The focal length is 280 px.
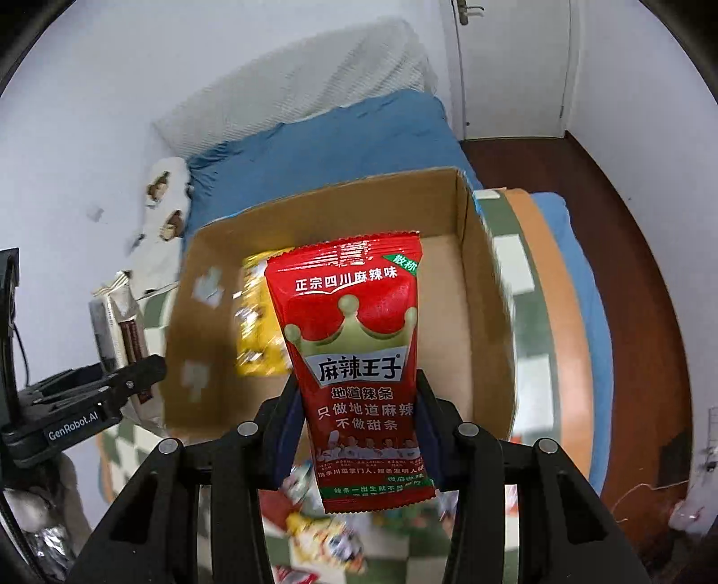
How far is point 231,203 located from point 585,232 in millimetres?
1912

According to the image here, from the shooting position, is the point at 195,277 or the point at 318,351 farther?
the point at 195,277

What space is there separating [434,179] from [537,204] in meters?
0.224

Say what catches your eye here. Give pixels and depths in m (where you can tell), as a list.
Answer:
- wooden floor [619, 251]
- box [437, 322]: 0.304 m
- red spicy-strip packet [354, 341]: 0.092 m

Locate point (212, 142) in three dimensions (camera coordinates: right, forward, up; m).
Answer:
(-0.947, 1.355, 1.007)

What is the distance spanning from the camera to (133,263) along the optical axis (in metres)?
1.031

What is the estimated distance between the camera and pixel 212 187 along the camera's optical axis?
122.5cm

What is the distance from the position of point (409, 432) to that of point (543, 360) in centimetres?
23.4

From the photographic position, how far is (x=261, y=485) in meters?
0.064

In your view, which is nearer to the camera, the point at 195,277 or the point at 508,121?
the point at 195,277

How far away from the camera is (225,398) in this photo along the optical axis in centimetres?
35.3

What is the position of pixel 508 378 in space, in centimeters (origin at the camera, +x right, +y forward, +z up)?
(10.6, 18.0, -5.5)

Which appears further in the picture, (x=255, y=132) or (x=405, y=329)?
(x=255, y=132)

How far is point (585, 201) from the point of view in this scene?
1297 mm

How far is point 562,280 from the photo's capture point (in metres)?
0.275

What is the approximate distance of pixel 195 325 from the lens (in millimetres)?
330

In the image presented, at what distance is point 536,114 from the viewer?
1518 millimetres

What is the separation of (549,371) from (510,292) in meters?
0.102
